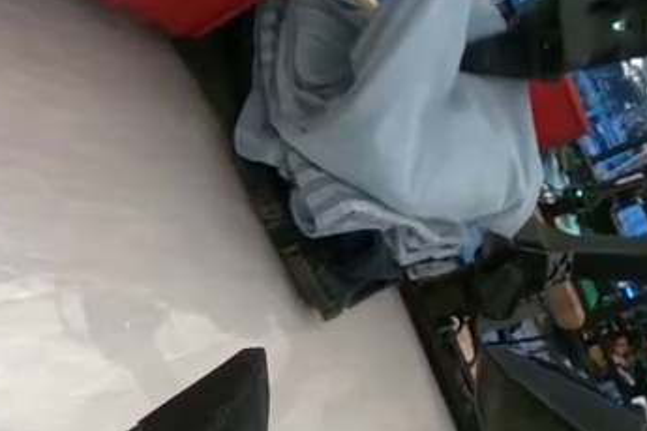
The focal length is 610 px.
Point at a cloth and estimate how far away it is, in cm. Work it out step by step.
Location: (394, 135)
Edges: (240, 154), (497, 78)
Size in pixels = √((497 - 240)² + (154 - 78)²) = 268 px
Actual size ≈ 20.5 cm
Distance = focal length · actual size / size in pixels = 610 · 20.5 / 268 = 46.7 cm
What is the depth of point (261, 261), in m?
0.47
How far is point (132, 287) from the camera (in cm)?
34.8
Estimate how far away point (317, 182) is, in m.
0.45
